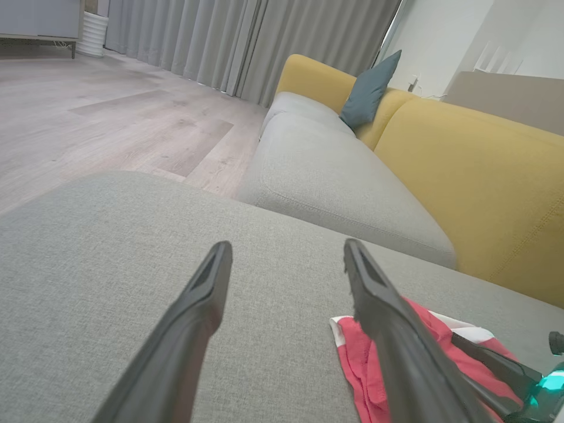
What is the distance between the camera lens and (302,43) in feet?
10.827

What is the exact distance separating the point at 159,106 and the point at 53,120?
0.867 meters

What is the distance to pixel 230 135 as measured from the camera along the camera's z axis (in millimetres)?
2058

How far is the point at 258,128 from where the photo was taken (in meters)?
2.521

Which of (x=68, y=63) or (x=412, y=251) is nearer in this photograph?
(x=412, y=251)

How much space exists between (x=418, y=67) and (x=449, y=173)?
1.643 meters

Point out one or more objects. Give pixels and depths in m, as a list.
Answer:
- teal pillow (369, 94): 1.764 m
- yellow sofa (498, 176): 0.727 m

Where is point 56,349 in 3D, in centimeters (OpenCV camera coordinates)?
(-15.1, 9.2, 18.4)

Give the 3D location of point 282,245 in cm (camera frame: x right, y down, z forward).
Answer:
(0.1, 4.5, 37.4)

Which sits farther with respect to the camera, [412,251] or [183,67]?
[183,67]

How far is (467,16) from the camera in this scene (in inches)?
66.84

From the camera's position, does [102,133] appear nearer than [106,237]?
No

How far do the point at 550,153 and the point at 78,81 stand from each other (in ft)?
8.100

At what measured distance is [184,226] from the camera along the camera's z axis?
345mm

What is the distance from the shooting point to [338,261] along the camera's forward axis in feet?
1.257

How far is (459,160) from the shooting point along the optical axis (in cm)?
89.4

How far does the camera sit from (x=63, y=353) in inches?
7.22

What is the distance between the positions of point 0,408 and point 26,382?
0.055 feet
